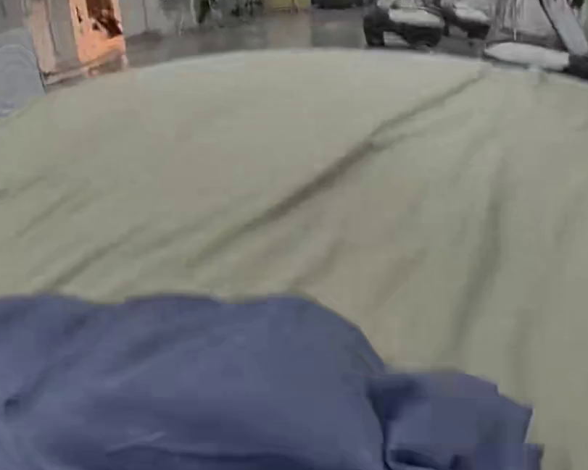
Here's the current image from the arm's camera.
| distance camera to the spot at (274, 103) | 24.1 in |
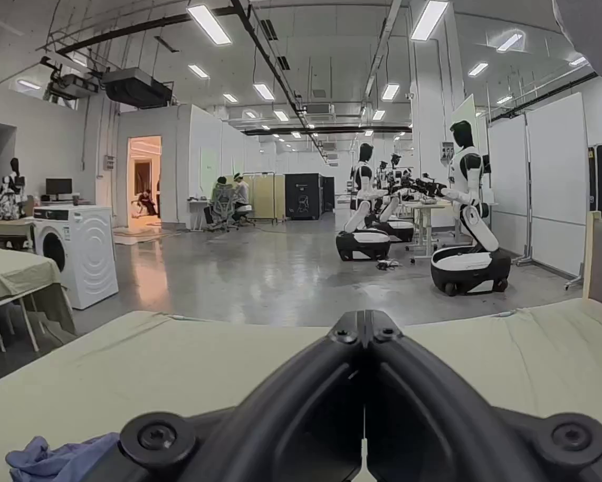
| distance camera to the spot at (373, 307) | 96.0 in |
